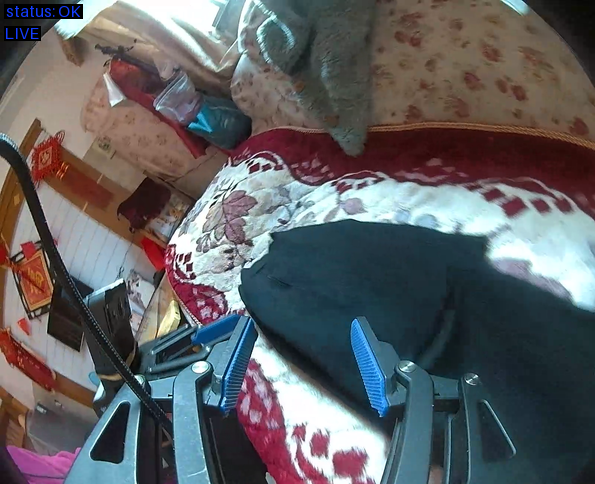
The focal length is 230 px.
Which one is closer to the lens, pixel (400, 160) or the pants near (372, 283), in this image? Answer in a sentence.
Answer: Of pixel (400, 160) and the pants near (372, 283), the shallower in depth is the pants near (372, 283).
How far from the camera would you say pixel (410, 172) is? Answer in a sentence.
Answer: The camera is separated from pixel (410, 172) by 27.9 cm.
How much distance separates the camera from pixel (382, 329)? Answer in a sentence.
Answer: The estimated depth of pixel (382, 329) from the camera is 15.8 cm.
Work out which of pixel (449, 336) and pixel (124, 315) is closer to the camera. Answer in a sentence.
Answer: Measured from the camera, the closer of pixel (449, 336) and pixel (124, 315) is pixel (449, 336).
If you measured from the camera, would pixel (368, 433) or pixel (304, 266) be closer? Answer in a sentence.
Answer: Comparing how far pixel (368, 433) and pixel (304, 266) are from the camera, the nearer is pixel (368, 433).
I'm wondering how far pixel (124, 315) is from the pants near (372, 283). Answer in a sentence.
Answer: The vector from the pants near (372, 283) to pixel (124, 315) has a length of 23.0 cm.
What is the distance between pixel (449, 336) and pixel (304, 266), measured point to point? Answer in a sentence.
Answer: The actual distance between pixel (449, 336) and pixel (304, 266) is close to 17.0 cm.
